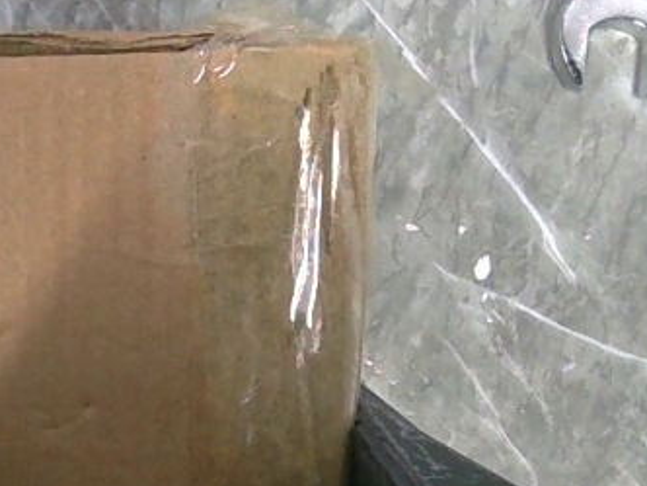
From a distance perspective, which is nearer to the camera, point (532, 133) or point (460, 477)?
point (460, 477)

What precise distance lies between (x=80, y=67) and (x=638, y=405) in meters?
0.262

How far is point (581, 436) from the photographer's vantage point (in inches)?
12.30

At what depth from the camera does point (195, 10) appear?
293 mm

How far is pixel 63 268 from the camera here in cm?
10.9

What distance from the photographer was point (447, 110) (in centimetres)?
30.7

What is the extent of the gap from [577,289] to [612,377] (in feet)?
0.110

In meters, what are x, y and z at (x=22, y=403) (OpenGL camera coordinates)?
(-0.041, -0.022, -0.109)

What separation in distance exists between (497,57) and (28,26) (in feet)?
0.539

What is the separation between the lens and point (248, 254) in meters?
0.114

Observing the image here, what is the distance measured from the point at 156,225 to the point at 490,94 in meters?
0.219

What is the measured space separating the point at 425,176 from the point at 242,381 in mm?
201

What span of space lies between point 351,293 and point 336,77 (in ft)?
0.101

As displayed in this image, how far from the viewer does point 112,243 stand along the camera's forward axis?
4.32 inches

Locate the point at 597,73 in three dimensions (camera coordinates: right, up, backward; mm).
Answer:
(93, 59, -315)

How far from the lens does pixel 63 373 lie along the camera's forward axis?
0.109 m

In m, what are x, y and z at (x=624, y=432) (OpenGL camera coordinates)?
(0.104, -0.067, -0.315)

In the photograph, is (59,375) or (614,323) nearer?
(59,375)

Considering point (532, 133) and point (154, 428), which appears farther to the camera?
point (532, 133)

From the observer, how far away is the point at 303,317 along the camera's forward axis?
4.63 inches

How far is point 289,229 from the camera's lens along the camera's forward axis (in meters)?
0.117
